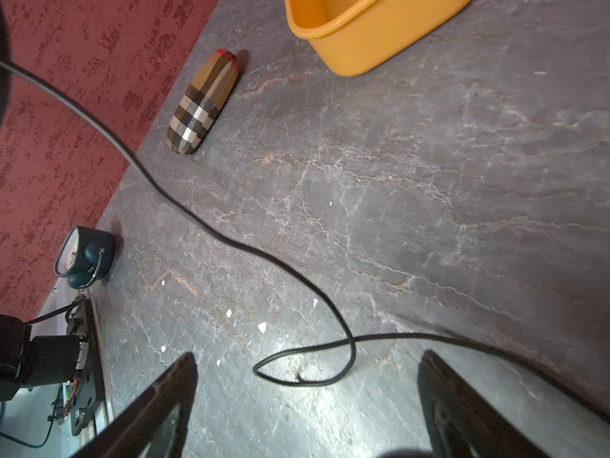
### Which way should the wrist camera pan, right or left, to bring the plaid case near <209, 88> to the middle of the image?
[A] left
[B] right
A

### After spinning the image half a turn, is the plaid case near <209, 88> on the right-hand side?
[A] no
[B] yes
B

